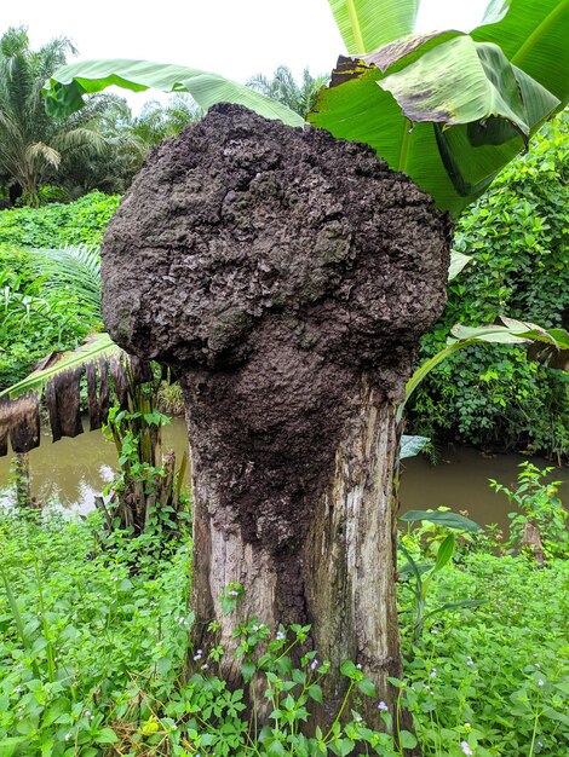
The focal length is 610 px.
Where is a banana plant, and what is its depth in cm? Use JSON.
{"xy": [437, 566], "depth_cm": 165.0}
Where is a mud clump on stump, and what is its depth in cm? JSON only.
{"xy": [270, 312], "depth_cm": 121.7}
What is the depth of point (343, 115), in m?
1.262
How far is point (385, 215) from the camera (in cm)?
122.6
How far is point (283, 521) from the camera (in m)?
1.317
